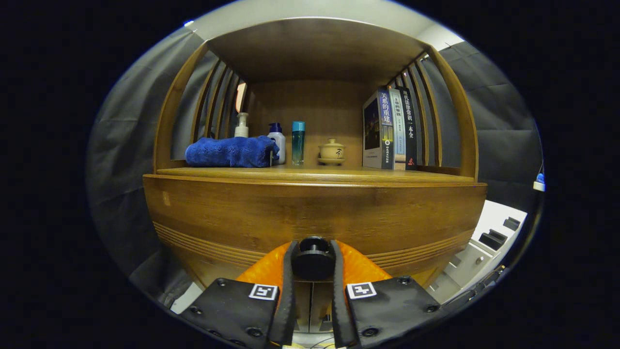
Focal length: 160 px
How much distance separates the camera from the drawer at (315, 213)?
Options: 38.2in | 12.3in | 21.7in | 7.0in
7.0in
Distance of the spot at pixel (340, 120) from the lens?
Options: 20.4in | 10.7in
20.4in
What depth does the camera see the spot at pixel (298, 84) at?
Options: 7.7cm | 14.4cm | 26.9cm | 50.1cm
50.1cm
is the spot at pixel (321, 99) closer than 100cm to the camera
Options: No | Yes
Yes
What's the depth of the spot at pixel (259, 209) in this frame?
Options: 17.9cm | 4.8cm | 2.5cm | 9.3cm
17.9cm
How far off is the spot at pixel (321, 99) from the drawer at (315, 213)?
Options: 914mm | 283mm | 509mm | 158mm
509mm
